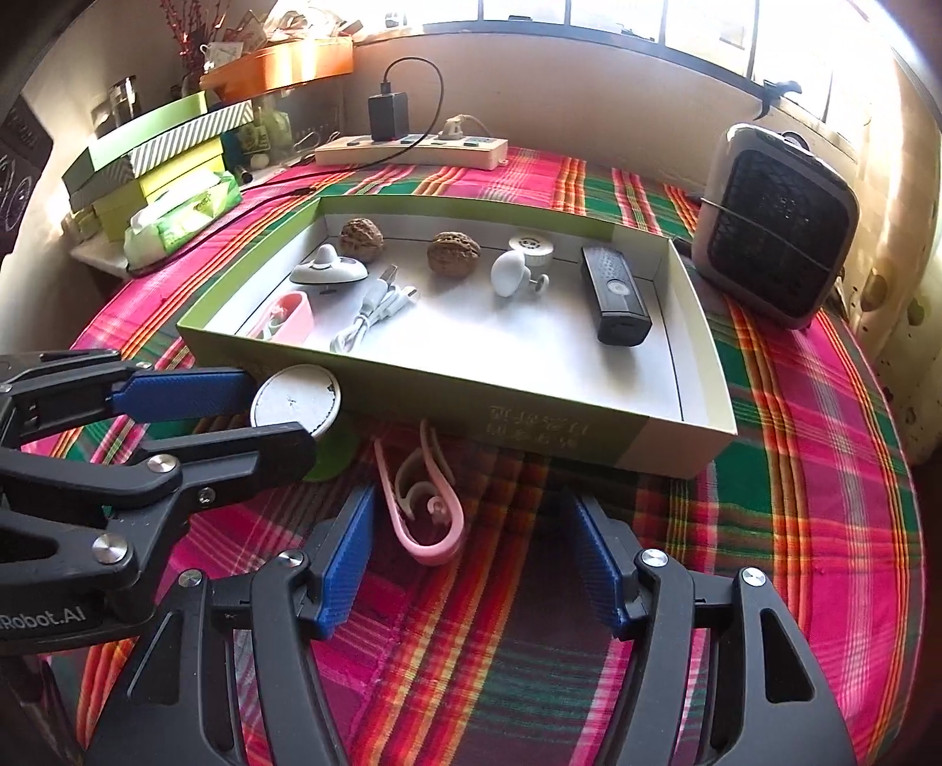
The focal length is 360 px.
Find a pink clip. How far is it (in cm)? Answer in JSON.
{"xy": [443, 504], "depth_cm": 11.2}
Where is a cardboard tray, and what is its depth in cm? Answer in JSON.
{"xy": [518, 370], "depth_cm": 16.0}
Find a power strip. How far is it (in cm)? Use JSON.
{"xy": [351, 150], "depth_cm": 37.3}
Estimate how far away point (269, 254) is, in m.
0.19
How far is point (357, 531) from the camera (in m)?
0.09
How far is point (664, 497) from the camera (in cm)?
12.4
